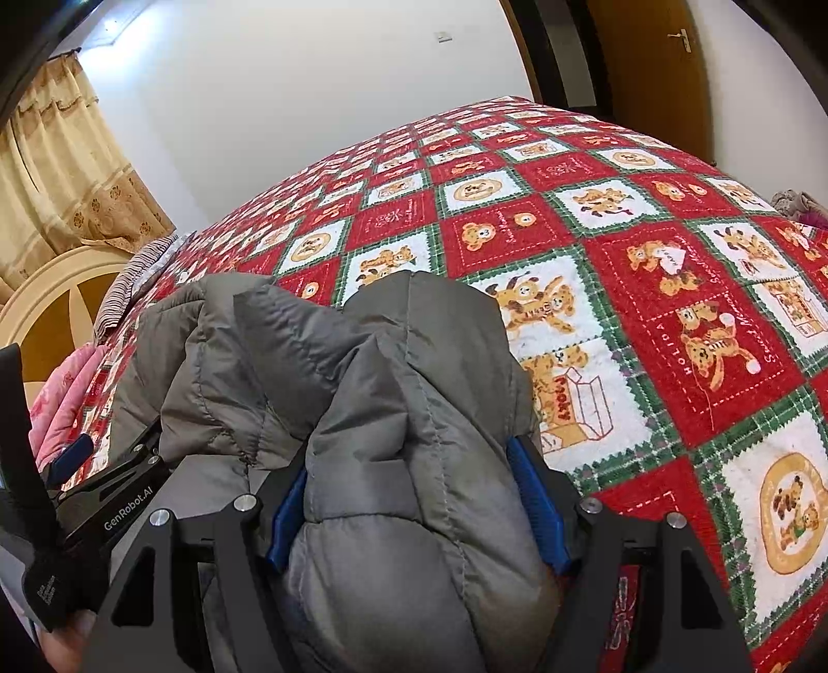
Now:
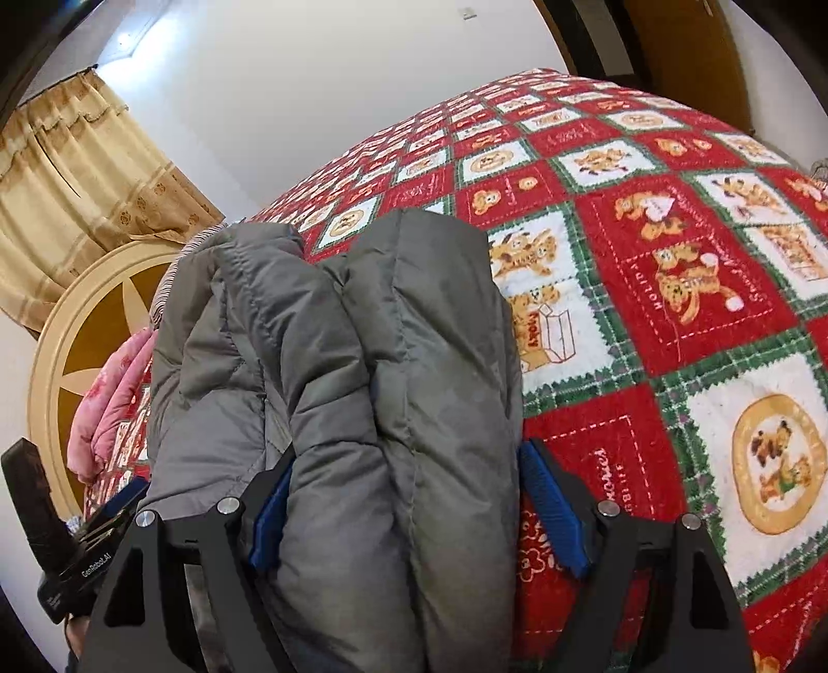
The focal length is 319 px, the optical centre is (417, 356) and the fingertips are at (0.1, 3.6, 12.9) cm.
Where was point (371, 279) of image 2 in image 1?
[386, 351]
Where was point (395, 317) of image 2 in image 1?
[420, 393]
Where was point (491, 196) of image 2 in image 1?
[484, 231]
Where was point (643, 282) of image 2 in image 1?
[670, 345]
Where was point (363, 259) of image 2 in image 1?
[371, 326]
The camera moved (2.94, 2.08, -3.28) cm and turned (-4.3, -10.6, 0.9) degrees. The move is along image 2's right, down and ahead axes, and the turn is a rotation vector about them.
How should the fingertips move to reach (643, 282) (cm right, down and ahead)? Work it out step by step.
In image 1: (670, 345)
Lens distortion: too large to triangulate
Depth by eye ≈ 12.5 cm
Right of the camera ≈ 11.2 cm
Down from the camera ≈ -3.6 cm
From the fingertips = (right, down, depth) - fingertips = (11.2, -3.6, 12.5) - (0.1, 3.6, 12.9) = (11.1, -7.2, -0.4) cm
If I closed now, would that point be between the fingertips? no
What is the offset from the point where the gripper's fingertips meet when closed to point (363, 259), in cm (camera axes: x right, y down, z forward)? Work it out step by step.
In image 1: (371, 326)
Lens distortion: small
Corrected for the turn = (371, 326) rotated by (4.3, 10.6, -0.9) degrees = (430, 302)
Shift in x = 430 - 363 = 67 px
Pixels from centre = 430 - 417 = 13 px
Depth = (focal length × move right - pixels from centre × move ahead) / shift = (319 × 2.94 - 13 × (-3.28)) / 67 = (937.86 - (-42.64)) / 67 = 980.5 / 67 = 14.6 cm
Right of the camera ≈ -2.6 cm
Down from the camera ≈ -4.7 cm
From the fingertips = (right, down, depth) - fingertips = (-2.6, -4.7, 14.6) - (0.1, 3.6, 12.9) = (-2.7, -8.3, 1.7) cm
If I closed now, would that point be between the fingertips? no
